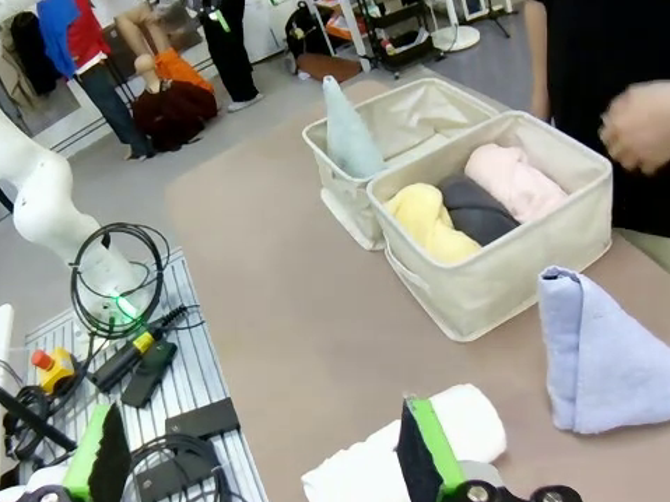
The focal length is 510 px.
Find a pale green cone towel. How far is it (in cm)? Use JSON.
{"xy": [350, 129], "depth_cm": 78.7}
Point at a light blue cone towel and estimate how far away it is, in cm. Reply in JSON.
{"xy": [610, 354], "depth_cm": 39.5}
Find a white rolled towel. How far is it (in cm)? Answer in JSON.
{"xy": [360, 484], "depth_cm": 45.9}
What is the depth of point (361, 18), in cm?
295.3
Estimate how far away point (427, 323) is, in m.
0.647
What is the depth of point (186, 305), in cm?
109.3
